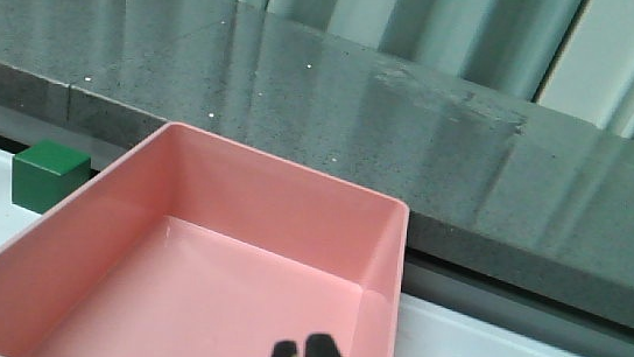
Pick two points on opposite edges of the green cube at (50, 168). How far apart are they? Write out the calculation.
Actual span: about 7.1 cm
Edges: (11, 195), (78, 151)
Span in the image = sqrt((78 - 11)^2 + (195 - 151)^2) = 80 px
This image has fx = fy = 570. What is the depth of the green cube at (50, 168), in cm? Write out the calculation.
Distance from the camera = focal length * actual span / span in the image = 570 * 7.1 / 80 = 50.6 cm
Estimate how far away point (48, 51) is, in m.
0.622
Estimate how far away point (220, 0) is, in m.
1.061
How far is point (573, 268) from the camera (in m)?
0.529
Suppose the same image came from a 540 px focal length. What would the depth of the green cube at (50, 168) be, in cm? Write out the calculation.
Distance from the camera = focal length * actual span / span in the image = 540 * 7.1 / 80 = 47.9 cm
